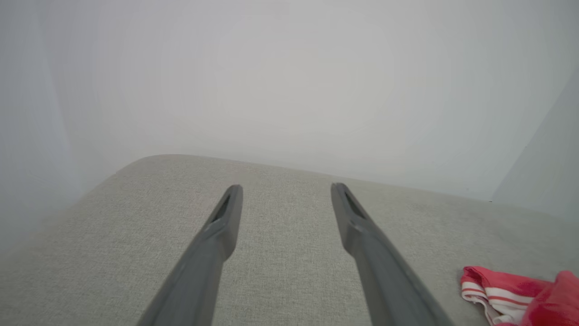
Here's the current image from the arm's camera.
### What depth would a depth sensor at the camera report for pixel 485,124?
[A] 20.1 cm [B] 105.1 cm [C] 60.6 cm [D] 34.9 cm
C

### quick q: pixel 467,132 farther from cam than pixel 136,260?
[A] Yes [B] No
A

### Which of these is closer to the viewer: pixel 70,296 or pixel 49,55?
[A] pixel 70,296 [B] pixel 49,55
A

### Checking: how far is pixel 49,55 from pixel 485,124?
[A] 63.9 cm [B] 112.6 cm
B

